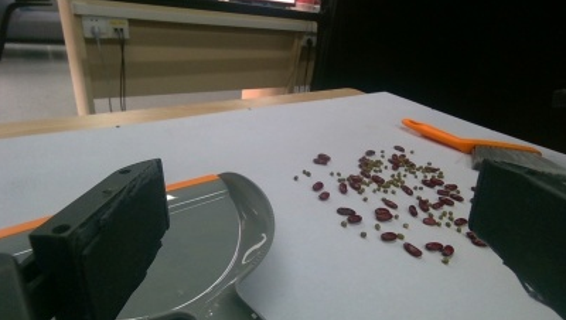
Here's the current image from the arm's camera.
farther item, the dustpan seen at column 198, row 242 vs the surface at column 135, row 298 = The dustpan seen at column 198, row 242
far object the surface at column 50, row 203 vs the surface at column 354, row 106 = The surface at column 354, row 106
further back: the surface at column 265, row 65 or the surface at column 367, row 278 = The surface at column 265, row 65
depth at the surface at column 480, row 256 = 25.6 cm
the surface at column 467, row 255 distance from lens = 25.5 cm
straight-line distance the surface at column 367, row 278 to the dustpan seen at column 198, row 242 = 12.6 cm
